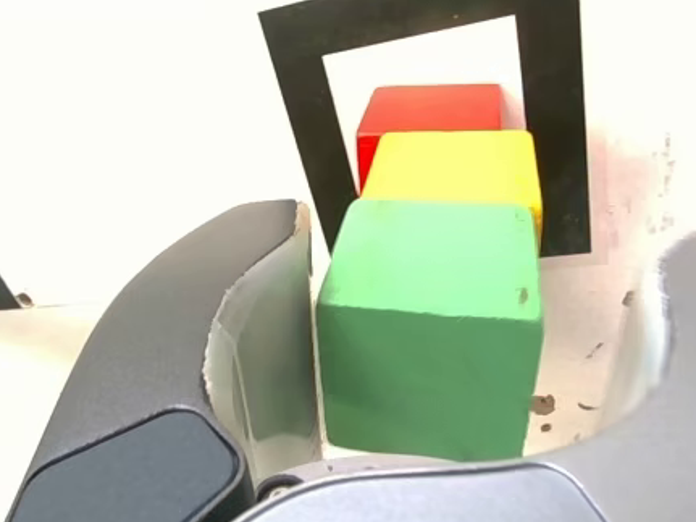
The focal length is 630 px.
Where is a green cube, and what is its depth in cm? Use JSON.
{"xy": [428, 309], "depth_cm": 10.4}
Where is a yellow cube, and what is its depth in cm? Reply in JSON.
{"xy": [449, 167], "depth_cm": 15.3}
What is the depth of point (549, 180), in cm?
21.5
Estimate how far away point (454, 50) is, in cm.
19.8
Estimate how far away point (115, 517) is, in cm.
6.4
